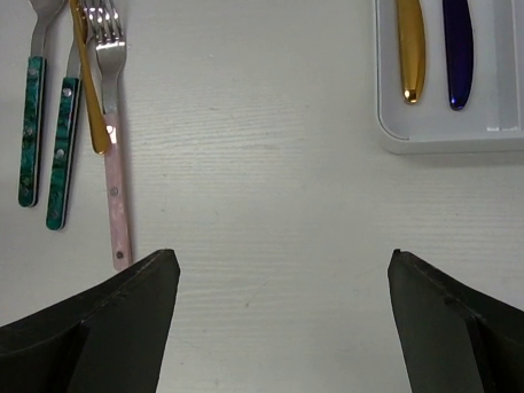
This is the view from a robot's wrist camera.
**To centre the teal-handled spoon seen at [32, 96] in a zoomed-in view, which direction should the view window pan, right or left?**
left

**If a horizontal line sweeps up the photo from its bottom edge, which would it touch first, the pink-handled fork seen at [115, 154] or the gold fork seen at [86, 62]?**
the pink-handled fork

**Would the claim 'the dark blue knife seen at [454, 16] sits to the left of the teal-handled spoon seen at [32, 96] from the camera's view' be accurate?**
no

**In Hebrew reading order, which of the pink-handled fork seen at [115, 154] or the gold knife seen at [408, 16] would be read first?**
the gold knife

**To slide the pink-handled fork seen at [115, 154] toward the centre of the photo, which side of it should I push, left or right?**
left

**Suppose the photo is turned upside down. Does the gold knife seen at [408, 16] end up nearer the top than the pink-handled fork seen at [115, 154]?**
no

